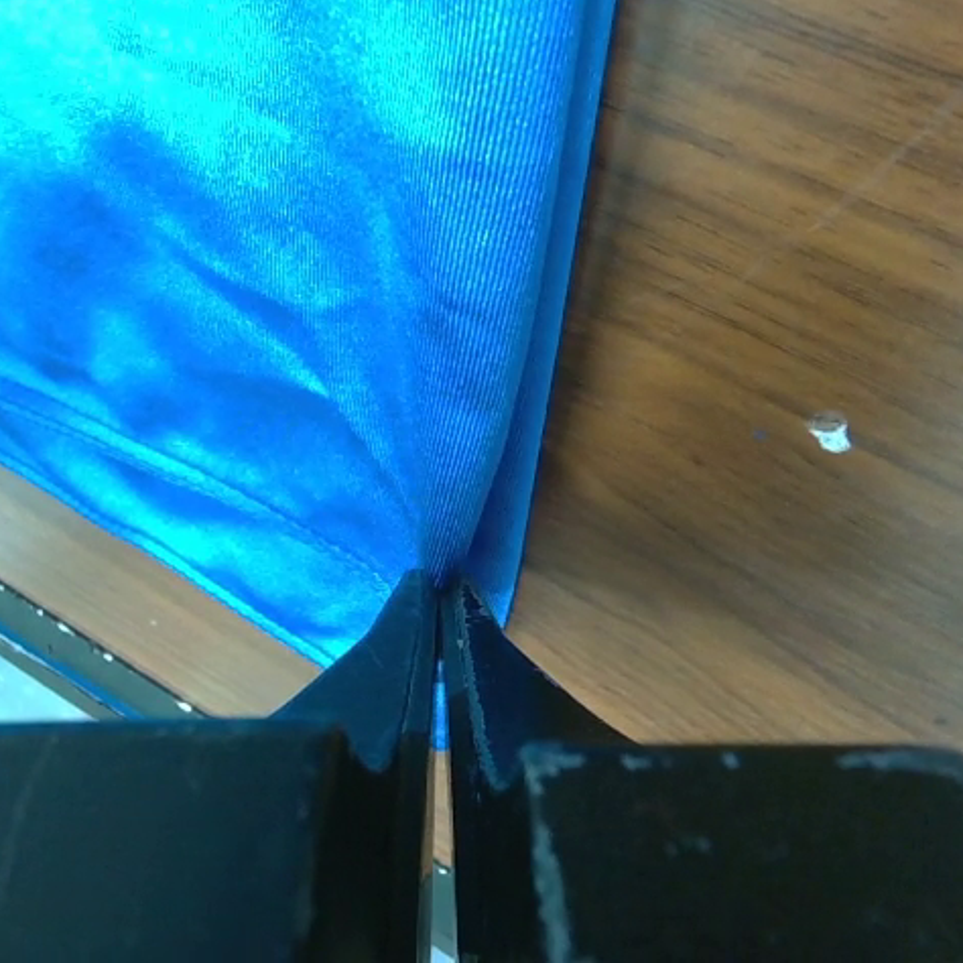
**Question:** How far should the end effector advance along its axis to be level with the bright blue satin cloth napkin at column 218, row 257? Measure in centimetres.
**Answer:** 3.3 centimetres

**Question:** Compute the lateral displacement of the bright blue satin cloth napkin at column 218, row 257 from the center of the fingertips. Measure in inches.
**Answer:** 1.5 inches left

